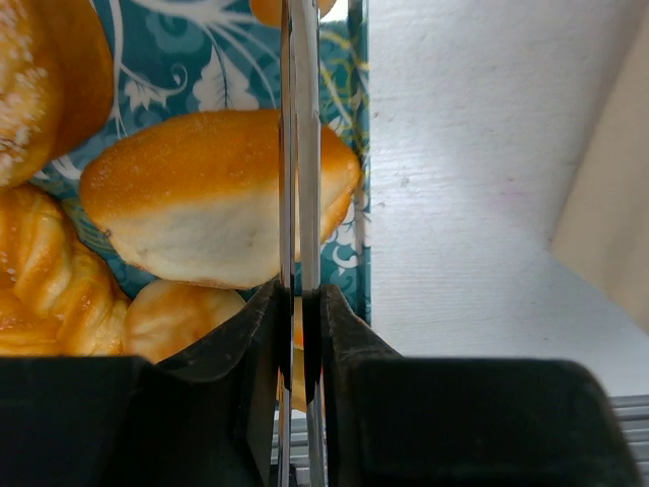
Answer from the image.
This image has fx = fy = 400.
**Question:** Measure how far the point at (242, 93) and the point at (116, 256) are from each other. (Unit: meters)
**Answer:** 0.13 m

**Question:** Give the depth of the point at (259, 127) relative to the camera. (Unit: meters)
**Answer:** 0.19 m

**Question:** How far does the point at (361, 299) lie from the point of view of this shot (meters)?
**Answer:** 0.27 m

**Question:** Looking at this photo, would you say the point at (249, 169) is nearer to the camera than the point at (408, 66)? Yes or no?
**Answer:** yes

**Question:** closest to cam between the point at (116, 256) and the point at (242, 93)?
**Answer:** the point at (242, 93)

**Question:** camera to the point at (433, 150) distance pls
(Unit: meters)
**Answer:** 0.24 m

